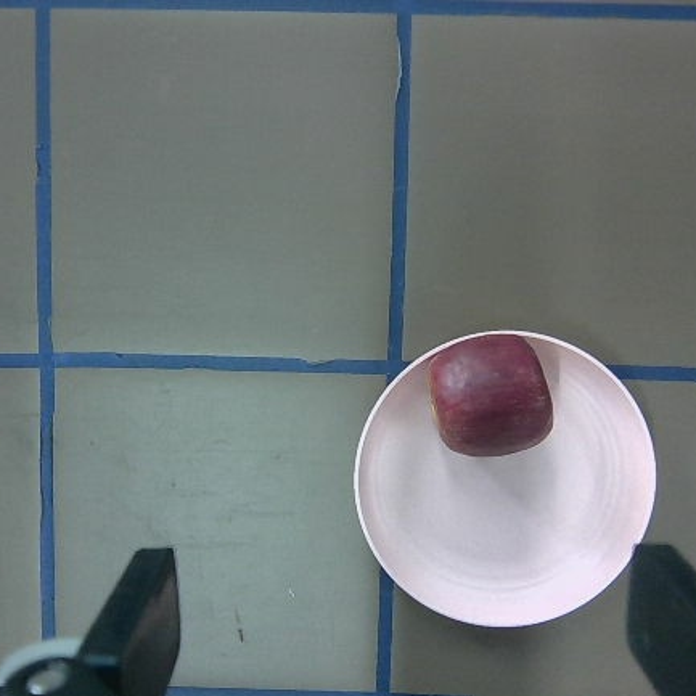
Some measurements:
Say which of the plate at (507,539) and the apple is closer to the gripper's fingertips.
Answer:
the apple
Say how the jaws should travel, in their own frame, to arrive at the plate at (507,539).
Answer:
9.1 cm to the right, 14.2 cm down, 34.2 cm forward
